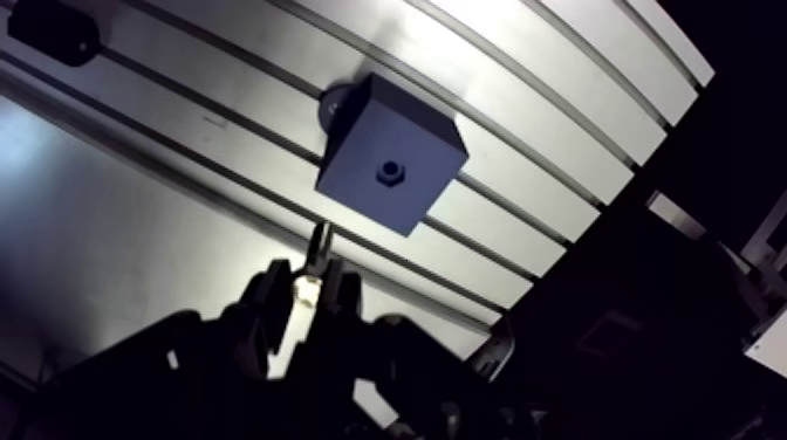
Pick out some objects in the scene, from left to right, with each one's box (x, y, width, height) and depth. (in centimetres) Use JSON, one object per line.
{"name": "black plastic part", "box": [8, 0, 94, 67], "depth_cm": 27.3}
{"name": "blue-gray box", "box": [316, 74, 152, 161], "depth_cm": 28.3}
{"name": "black plastic part", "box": [317, 84, 38, 49], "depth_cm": 32.2}
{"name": "black hex nut", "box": [376, 161, 29, 26], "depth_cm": 29.9}

